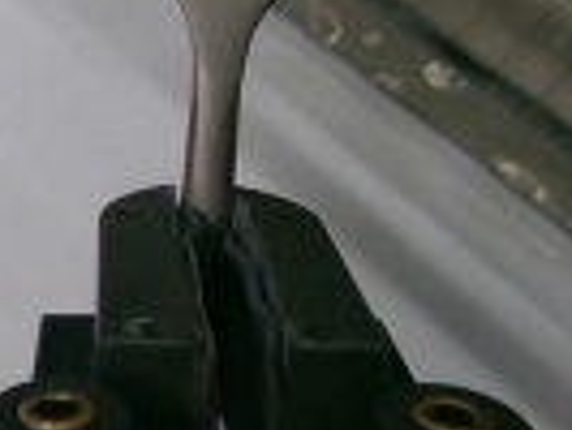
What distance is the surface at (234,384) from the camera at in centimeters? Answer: 8.9
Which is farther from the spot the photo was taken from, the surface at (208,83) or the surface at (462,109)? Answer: surface at (462,109)
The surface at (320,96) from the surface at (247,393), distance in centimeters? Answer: 11.7
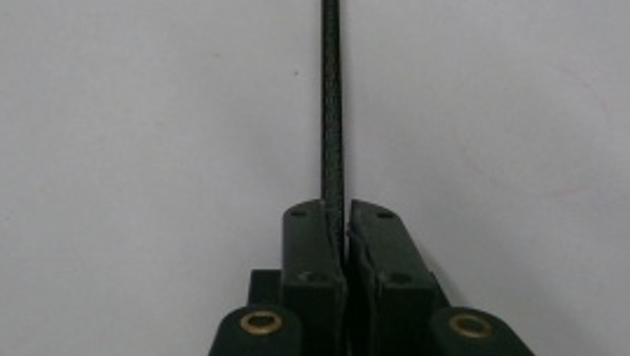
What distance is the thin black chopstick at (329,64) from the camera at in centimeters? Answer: 13.6
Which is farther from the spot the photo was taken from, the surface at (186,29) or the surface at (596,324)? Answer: surface at (186,29)
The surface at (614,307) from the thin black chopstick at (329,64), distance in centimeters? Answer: 8.7
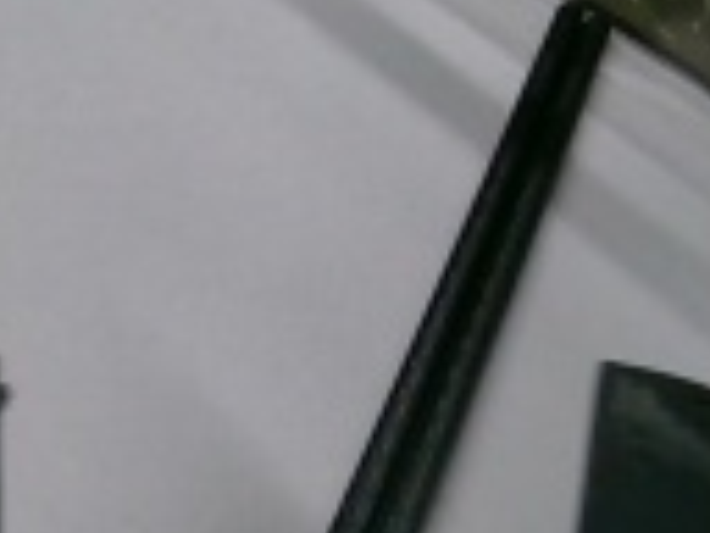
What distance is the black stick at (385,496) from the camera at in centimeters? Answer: 15.4
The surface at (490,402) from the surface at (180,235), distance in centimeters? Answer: 5.4
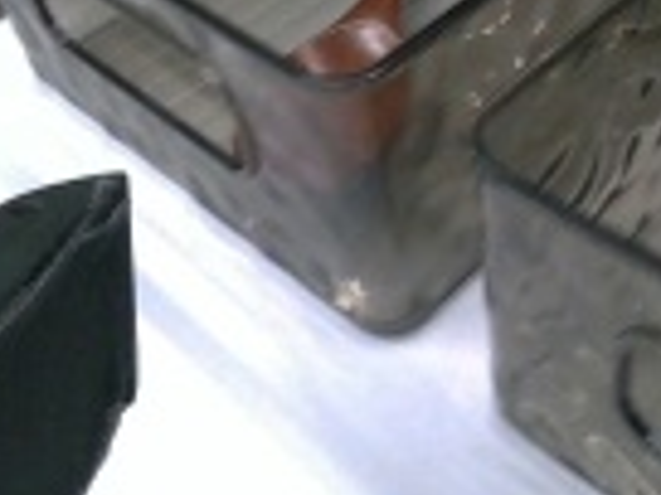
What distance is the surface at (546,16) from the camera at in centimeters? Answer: 20.5
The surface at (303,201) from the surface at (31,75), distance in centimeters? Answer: 13.6
